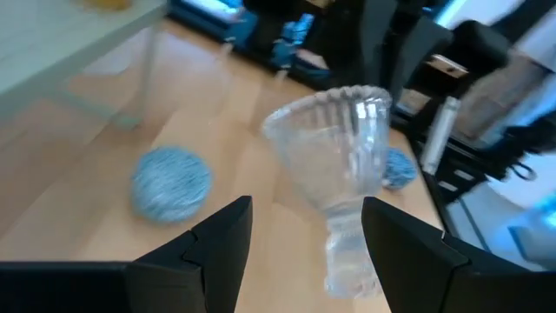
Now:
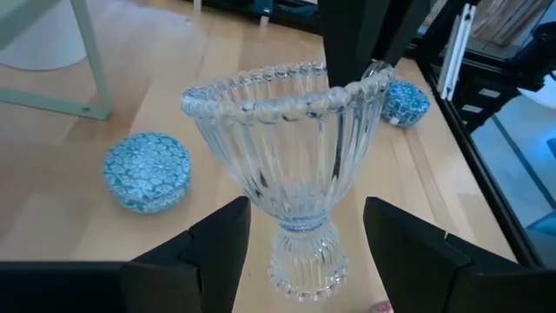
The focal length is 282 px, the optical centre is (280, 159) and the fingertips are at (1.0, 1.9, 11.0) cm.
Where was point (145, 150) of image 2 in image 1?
[174, 163]
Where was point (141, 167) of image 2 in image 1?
[168, 177]
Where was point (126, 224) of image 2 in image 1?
[138, 230]
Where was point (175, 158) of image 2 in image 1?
[200, 175]
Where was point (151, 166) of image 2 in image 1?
[178, 178]
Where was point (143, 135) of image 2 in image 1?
[173, 149]
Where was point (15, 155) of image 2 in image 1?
[44, 146]
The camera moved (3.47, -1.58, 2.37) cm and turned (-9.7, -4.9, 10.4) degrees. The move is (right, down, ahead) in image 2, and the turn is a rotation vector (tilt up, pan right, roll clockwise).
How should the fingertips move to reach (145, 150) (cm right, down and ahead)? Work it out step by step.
In image 1: (174, 163)
Lens distortion: small
With the camera's turn undone = (174, 163) rotated by (9.7, 4.9, -10.4) degrees = (198, 132)
Disparity in x = 198 - 145 = 53 px
Pixels from centre = 198 - 280 = -82 px
Depth = (focal length * move right - pixels from centre * move ahead) / disparity = (282 * 3.47 - (-82) * 2.37) / 53 = (978.54 - (-194.34)) / 53 = 1172.88 / 53 = 22.1 cm
Right of the camera = (x - centre x) * depth / focal length = (145 - 280) * 22.1 / 282 = -10.6 cm
Down from the camera = (y - centre y) * depth / focal length = (150 - 159) * 22.1 / 282 = -0.7 cm
Offset = (right, down, depth) - fingertips = (-10.6, -0.7, 22.1) - (1.0, 1.9, 11.0) = (-11.6, -2.6, 11.1) cm
Would closing now pinch that exact spot? no
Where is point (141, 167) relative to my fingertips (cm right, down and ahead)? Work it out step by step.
In image 1: (168, 177)
Lens distortion: small
With the camera's turn undone = (168, 177) rotated by (9.7, 4.9, -10.4) degrees = (196, 147)
Disparity in x = 196 - 141 = 55 px
Pixels from centre = 196 - 280 = -84 px
Depth = (focal length * move right - pixels from centre * move ahead) / disparity = (282 * 3.47 - (-84) * 2.37) / 55 = (978.54 - (-199.08)) / 55 = 1177.62 / 55 = 21.4 cm
Right of the camera = (x - centre x) * depth / focal length = (141 - 280) * 21.4 / 282 = -10.5 cm
Down from the camera = (y - centre y) * depth / focal length = (167 - 159) * 21.4 / 282 = 0.6 cm
Offset = (right, down, depth) - fingertips = (-10.5, 0.6, 21.4) - (1.0, 1.9, 11.0) = (-11.5, -1.3, 10.4) cm
Would closing now pinch that exact spot? no
